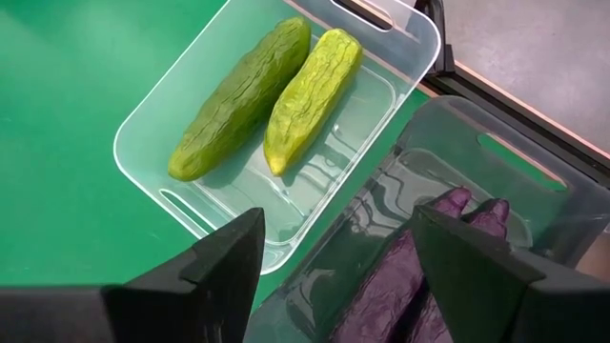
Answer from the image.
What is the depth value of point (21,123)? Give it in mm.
Its depth is about 305 mm.
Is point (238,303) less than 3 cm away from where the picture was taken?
Nope.
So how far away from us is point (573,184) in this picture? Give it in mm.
Somewhere near 174 mm.
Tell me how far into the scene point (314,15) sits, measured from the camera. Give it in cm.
Approximately 28.1 cm.
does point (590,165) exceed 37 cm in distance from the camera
Nope.
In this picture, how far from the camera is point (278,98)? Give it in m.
The depth is 0.235 m.
